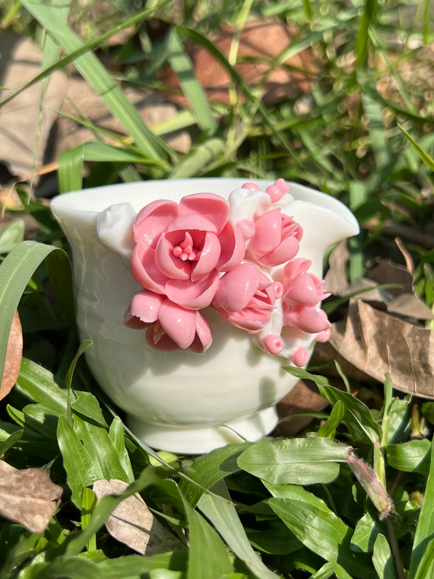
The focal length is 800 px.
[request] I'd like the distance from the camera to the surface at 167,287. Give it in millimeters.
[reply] About 224 mm
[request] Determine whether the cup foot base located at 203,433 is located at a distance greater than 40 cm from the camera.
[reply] No
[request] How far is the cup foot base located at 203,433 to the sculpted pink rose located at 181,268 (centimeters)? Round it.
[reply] About 7 cm
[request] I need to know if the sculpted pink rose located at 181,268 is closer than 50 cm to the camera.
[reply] Yes
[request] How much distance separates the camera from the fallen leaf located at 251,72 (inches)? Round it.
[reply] About 16 in
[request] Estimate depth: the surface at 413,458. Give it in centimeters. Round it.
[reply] About 25 cm
